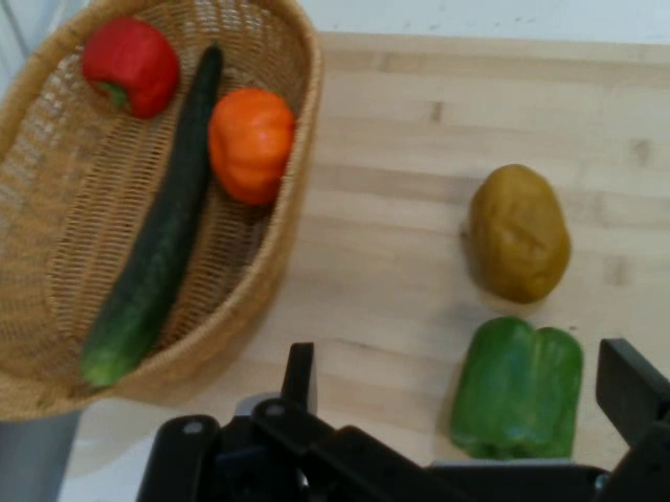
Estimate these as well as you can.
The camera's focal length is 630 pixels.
Prompt: Please tell me the depth of the potato seen at [518, 233] as seen from the camera. (in centimetres) Leave out the unit.
Response: 39.0

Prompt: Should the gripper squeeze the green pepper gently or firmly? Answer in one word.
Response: Gently

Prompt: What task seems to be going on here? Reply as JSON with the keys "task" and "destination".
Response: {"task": "putting vegetables away", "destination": "wicker basket"}

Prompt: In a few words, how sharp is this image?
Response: Slightly soft and blurry

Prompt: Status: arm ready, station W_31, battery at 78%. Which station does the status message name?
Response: The status message names station W_31.

